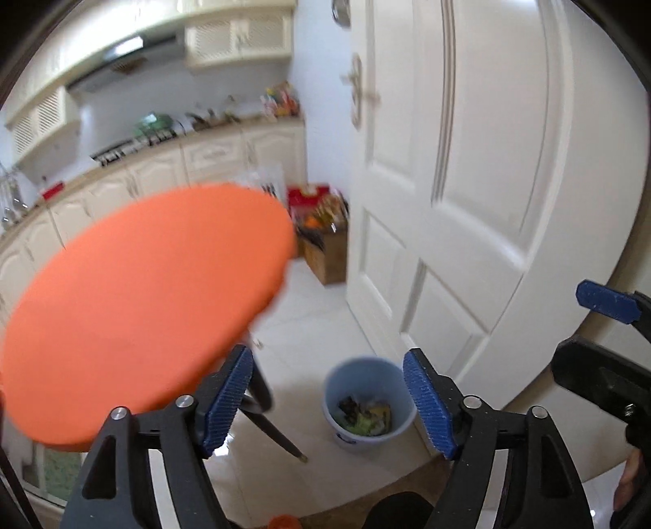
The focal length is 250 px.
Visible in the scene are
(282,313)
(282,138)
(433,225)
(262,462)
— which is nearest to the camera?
(433,225)

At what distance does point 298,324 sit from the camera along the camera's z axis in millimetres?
1174

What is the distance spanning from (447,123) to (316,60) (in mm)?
1258

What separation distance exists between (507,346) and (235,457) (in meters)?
0.85

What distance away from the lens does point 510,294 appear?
0.37 m

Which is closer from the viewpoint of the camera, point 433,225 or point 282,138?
point 433,225

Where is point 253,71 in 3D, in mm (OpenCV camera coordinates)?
(-607, -1750, 1537)

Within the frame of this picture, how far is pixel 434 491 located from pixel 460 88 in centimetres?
106.8

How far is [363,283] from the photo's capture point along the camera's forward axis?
101.6cm

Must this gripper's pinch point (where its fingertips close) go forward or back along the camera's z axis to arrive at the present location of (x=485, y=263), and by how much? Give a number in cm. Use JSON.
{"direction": "forward", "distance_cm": 28.5}

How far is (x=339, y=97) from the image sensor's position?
1051 mm

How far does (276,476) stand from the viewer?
2.173 feet

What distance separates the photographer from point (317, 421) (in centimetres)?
82.6

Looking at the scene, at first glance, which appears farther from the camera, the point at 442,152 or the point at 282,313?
the point at 282,313

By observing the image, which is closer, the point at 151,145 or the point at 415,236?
the point at 415,236

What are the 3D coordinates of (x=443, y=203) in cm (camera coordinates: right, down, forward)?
(24.0, -17.0, 48.7)

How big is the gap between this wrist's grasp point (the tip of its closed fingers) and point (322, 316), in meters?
1.09

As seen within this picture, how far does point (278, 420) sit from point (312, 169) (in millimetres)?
1507

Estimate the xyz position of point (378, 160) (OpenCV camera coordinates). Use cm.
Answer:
(14.6, -36.1, 68.7)

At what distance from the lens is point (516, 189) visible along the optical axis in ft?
1.00

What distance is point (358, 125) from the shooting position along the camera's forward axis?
698 mm

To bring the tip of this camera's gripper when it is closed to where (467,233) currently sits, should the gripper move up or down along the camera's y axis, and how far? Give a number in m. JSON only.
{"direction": "up", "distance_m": 0.134}

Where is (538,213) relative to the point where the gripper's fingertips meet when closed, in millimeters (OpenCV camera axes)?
(310, -141, 150)

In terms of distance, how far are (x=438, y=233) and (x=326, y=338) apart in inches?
28.38

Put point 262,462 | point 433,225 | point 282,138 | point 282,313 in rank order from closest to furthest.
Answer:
point 433,225
point 262,462
point 282,313
point 282,138

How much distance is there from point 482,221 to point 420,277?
10.43 inches

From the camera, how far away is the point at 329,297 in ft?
4.27
